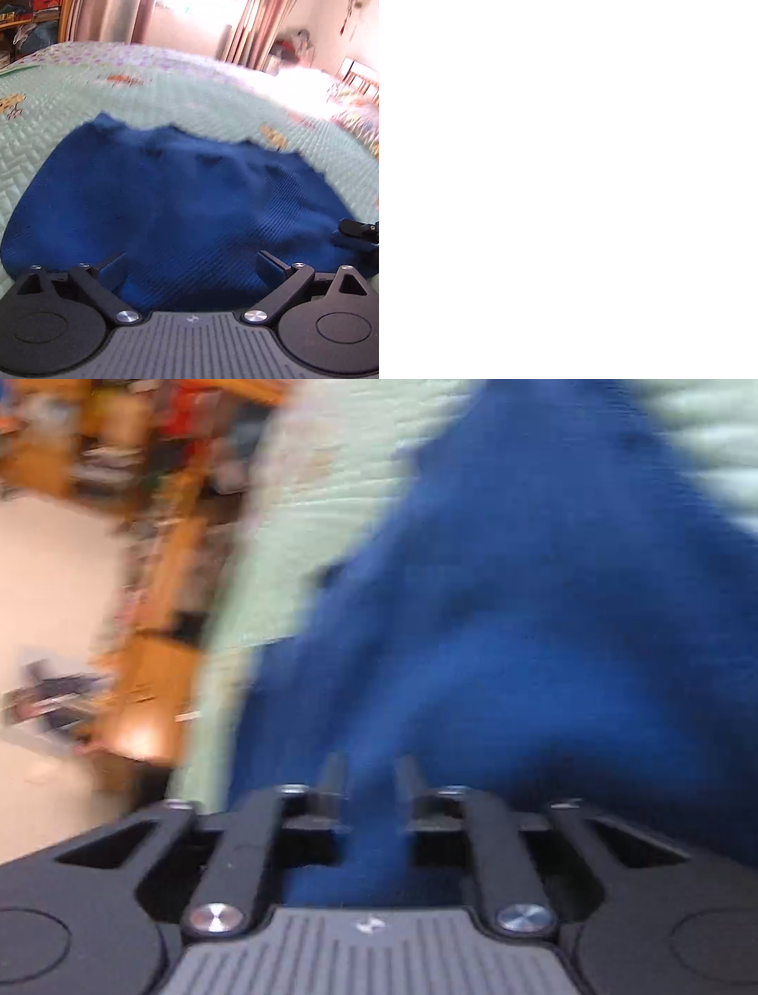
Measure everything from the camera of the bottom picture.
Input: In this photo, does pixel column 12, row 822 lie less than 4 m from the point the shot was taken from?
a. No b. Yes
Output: b
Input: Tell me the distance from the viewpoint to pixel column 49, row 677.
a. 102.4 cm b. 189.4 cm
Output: b
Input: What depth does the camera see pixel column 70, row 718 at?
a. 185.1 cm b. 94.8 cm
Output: a
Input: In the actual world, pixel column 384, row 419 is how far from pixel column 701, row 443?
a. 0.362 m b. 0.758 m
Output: a
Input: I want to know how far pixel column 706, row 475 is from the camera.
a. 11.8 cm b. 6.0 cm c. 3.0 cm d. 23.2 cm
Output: a
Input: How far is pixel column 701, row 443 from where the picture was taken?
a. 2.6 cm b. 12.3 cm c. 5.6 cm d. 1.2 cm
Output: b
